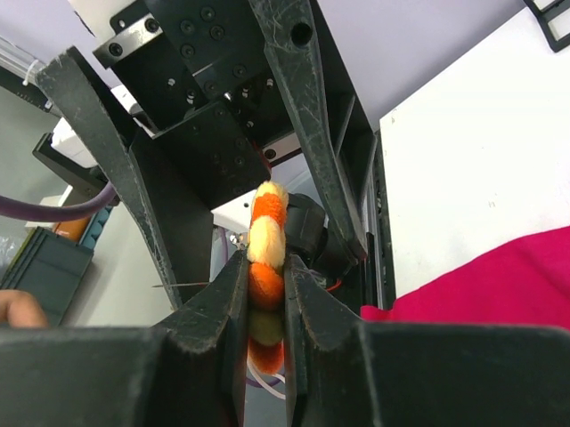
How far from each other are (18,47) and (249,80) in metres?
0.696

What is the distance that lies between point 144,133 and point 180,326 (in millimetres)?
120

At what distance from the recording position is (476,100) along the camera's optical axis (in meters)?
0.526

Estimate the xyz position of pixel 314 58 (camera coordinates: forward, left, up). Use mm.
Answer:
(136, -10, 55)

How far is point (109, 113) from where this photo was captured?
0.502 ft

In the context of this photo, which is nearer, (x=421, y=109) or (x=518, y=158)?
(x=518, y=158)

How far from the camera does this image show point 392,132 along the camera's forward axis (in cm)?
65.3

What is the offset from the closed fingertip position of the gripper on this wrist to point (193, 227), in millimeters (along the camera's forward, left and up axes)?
(26, 34, 12)

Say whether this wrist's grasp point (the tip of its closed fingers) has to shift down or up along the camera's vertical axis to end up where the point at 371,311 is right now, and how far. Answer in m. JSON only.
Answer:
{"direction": "down", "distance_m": 0.102}

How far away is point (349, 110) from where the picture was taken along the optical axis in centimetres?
16.8

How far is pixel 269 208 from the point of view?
0.138 m

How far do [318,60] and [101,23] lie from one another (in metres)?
0.098

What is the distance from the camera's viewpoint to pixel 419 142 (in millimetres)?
584

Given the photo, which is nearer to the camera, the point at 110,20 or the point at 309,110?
the point at 309,110

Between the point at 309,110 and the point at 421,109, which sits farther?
the point at 421,109

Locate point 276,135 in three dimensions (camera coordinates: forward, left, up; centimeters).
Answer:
(19.8, 0.4, 4.0)

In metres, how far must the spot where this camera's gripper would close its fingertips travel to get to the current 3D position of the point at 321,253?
0.392

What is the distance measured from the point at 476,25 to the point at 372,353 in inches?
26.62

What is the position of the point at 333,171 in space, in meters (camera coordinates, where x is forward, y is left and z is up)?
(0.133, -0.016, 0.014)

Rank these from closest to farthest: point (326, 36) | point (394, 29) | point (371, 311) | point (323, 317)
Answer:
1. point (323, 317)
2. point (326, 36)
3. point (371, 311)
4. point (394, 29)

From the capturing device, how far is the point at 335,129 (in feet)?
0.519

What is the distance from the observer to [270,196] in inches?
5.69

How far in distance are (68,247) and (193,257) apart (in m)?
2.398

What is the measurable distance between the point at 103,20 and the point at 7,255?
2538 millimetres

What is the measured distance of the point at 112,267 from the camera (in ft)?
7.863

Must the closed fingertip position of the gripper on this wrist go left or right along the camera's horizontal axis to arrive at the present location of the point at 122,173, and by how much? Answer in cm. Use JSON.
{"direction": "left", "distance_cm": 5.9}

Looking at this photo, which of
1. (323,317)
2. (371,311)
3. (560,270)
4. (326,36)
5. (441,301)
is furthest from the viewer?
(371,311)
